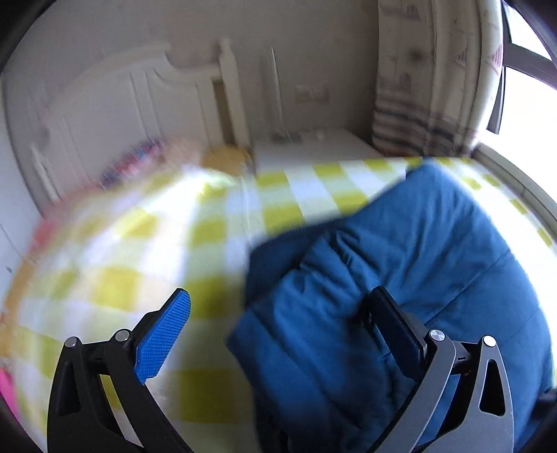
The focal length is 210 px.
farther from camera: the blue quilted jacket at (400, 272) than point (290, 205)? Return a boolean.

false

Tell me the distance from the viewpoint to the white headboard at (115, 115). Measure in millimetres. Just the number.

742

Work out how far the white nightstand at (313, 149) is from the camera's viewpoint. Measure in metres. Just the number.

0.850

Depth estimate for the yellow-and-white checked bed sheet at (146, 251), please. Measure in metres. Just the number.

0.248

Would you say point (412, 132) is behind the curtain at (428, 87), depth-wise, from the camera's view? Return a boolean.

true

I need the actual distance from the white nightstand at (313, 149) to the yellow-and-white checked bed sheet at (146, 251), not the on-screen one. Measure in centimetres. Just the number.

77.3

